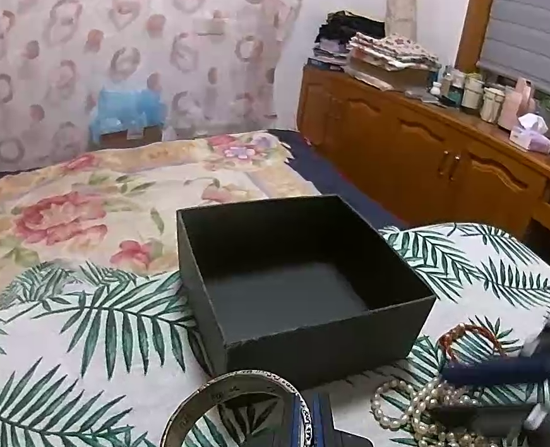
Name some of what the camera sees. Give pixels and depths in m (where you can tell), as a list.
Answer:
- floral bedspread (87, 207): 0.955 m
- silver cuff bangle (207, 393)
- open black box (327, 343): 0.193 m
- wooden cabinet (434, 144): 1.434 m
- red bracelet (472, 333)

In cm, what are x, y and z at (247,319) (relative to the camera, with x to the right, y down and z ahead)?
(-1.9, 6.4, 25.4)

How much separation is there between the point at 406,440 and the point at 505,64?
191.3 cm

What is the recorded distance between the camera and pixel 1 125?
4.979 ft

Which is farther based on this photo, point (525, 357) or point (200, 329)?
point (200, 329)

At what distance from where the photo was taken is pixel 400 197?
5.417 ft

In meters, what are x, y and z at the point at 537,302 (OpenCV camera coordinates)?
(0.255, 0.065, 0.311)

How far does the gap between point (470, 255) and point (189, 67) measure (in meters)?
1.844

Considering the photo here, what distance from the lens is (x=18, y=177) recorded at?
1.084 metres

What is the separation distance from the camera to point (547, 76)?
1.337m

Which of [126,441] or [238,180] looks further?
[238,180]

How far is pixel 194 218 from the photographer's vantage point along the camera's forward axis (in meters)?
0.265

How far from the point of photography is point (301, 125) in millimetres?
2289

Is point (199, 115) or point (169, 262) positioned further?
point (199, 115)

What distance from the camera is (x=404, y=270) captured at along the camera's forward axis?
0.236 meters

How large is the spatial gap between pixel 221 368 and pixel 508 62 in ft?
6.378

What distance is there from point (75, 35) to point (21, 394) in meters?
1.877

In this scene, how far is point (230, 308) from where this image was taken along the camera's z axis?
0.260m
